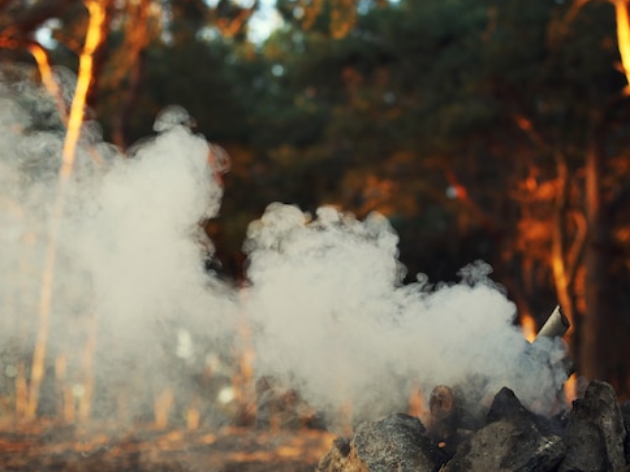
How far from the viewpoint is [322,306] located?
715 cm

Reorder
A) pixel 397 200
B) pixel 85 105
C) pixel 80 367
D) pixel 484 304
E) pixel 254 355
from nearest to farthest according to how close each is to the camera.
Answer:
pixel 484 304, pixel 254 355, pixel 85 105, pixel 80 367, pixel 397 200

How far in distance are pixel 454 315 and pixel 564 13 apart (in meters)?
10.4

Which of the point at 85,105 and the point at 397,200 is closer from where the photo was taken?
the point at 85,105

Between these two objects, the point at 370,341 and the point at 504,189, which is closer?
the point at 370,341

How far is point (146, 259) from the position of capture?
8818 mm

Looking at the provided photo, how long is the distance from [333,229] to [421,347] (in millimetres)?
1243

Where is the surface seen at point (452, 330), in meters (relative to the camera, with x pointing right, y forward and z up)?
(0.93, 6.44, -0.64)

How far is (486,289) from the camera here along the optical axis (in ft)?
21.4

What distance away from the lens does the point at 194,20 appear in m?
17.6

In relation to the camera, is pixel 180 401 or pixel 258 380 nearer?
pixel 258 380

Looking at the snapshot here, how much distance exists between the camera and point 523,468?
218 inches

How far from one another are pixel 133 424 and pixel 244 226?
5.94m

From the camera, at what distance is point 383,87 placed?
18.6 meters

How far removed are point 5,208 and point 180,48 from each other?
369 inches

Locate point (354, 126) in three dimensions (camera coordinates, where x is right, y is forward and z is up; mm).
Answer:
(777, 18649, 2140)

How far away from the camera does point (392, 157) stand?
18.9 m

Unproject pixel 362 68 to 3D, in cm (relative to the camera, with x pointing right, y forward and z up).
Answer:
(93, 1869, 329)

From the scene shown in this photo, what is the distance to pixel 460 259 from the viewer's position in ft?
79.0

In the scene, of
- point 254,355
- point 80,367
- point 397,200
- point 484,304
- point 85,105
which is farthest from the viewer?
point 397,200

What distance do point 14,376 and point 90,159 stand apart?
897 centimetres

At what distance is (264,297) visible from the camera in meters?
7.62

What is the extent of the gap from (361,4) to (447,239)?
7783mm
